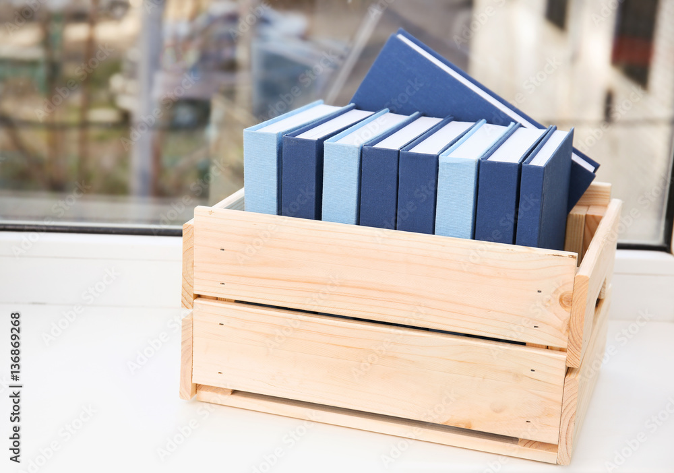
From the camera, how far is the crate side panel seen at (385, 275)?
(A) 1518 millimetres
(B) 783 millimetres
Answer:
(B) 783 millimetres
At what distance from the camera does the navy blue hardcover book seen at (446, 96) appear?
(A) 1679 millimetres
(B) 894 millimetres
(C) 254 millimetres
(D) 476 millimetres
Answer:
(B) 894 millimetres
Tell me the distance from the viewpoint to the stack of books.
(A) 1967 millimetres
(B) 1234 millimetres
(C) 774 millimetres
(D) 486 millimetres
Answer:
(C) 774 millimetres
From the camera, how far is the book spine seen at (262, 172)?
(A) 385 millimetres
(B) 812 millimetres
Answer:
(B) 812 millimetres
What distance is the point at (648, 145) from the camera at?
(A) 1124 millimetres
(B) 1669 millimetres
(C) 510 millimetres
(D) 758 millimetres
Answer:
(A) 1124 millimetres
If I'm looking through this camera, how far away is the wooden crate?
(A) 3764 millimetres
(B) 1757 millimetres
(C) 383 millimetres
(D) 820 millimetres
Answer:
(D) 820 millimetres
